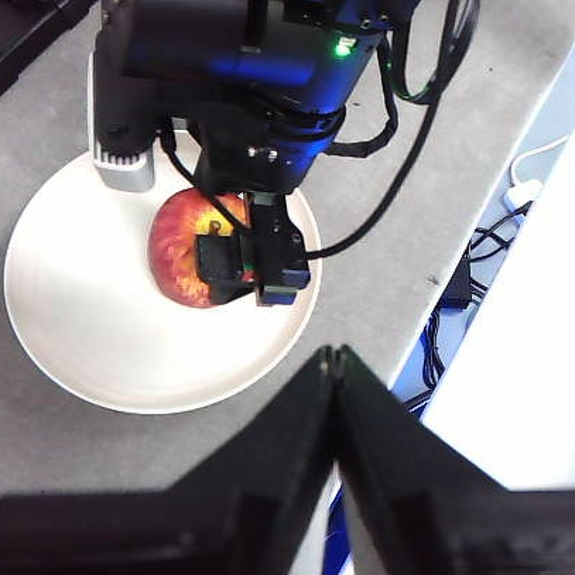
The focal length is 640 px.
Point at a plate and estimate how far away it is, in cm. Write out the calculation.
Pixel: (92, 319)
Opposite edges: (25, 208), (262, 375)
Span in pixels = sqrt((262 - 25)**2 + (375 - 208)**2) = 290 px
Actual span ~ 19.6 cm
Depth = focal length * actual span / span in pixels = 640 * 19.6 / 290 = 43.3 cm
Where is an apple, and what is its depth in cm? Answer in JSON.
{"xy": [187, 215], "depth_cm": 40.0}
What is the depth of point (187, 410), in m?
0.402
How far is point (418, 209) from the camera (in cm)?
48.3
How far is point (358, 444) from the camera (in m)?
0.093
